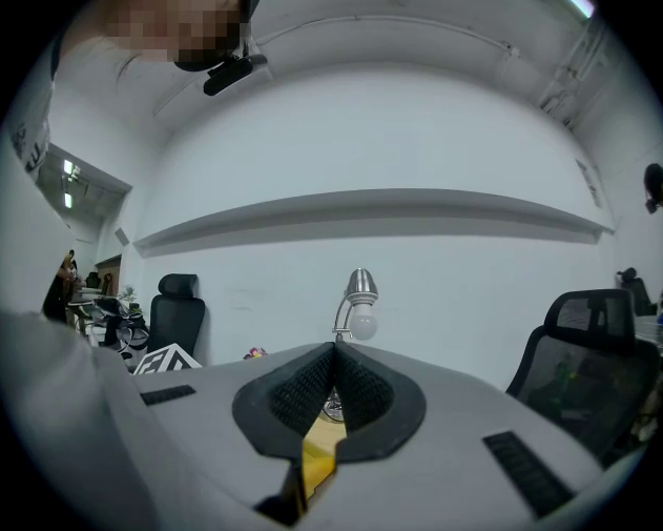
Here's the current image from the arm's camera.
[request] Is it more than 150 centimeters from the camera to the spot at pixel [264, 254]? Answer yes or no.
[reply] no
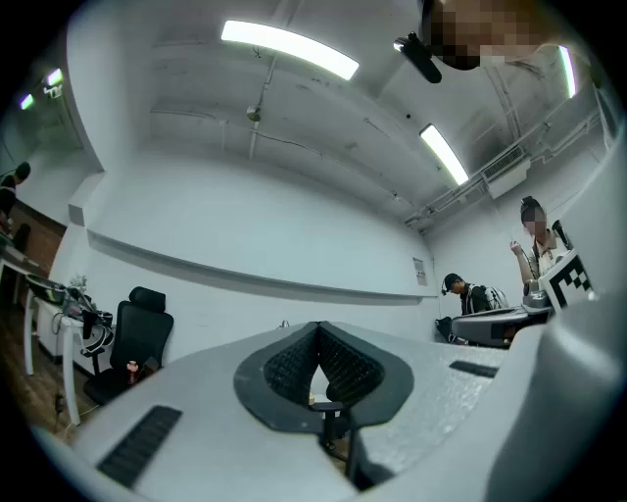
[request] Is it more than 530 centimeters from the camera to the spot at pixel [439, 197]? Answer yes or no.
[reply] no
